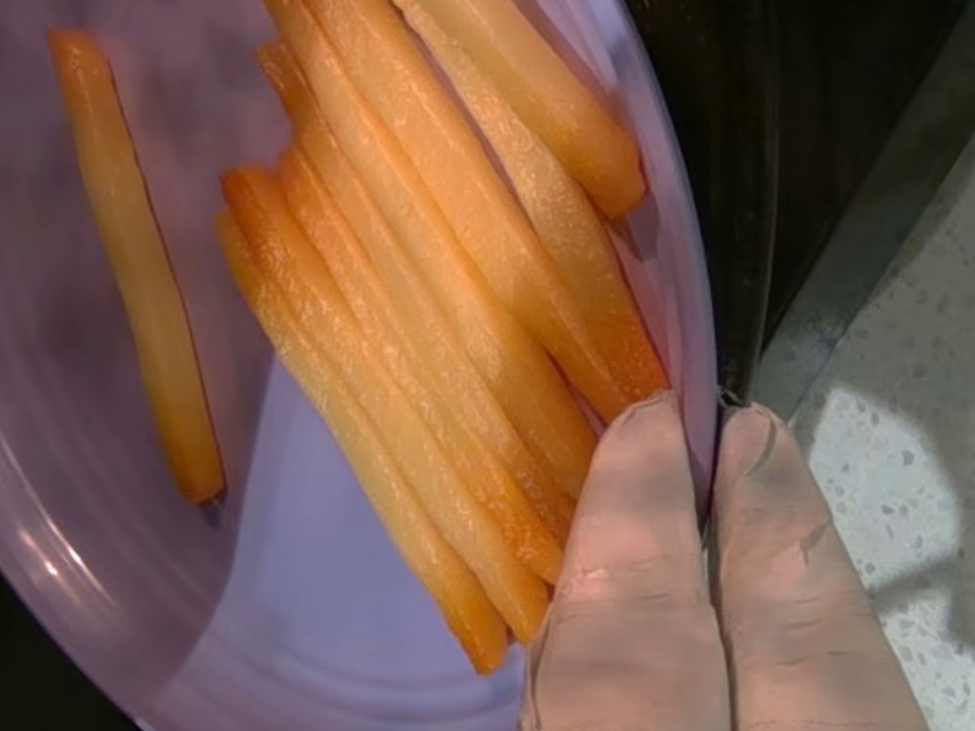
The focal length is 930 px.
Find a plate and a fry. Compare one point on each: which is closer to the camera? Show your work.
Plate: at (239, 611), depth ≈ 20.8 cm
Fry: at (85, 77), depth ≈ 18.5 cm
Compare the depths: 18.5 < 20.8
Closer to the camera: fry
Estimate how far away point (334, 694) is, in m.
0.20
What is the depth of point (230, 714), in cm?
20.2
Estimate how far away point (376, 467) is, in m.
0.17
